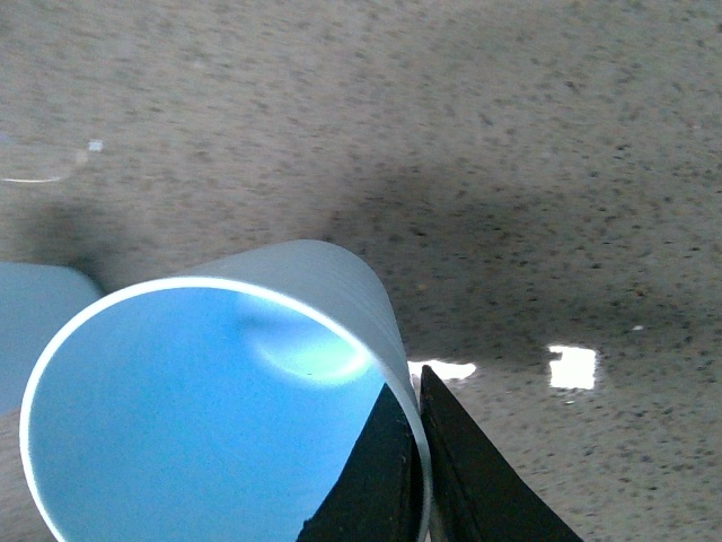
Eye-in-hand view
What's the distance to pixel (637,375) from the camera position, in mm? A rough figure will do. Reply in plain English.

Along the camera's viewing axis, pixel (637,375) is 162 millimetres out.

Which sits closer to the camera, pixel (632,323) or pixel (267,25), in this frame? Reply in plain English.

Out of pixel (632,323) and pixel (267,25), closest to the camera is pixel (632,323).

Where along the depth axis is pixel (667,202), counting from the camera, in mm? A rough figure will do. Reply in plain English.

Pixel (667,202) appears at a camera distance of 155 millimetres.

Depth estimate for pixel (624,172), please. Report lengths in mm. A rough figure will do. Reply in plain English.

Pixel (624,172) lies at roughly 158 millimetres from the camera.

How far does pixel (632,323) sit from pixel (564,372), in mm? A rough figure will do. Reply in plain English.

The actual distance between pixel (564,372) and pixel (632,323) is close to 30 millimetres.

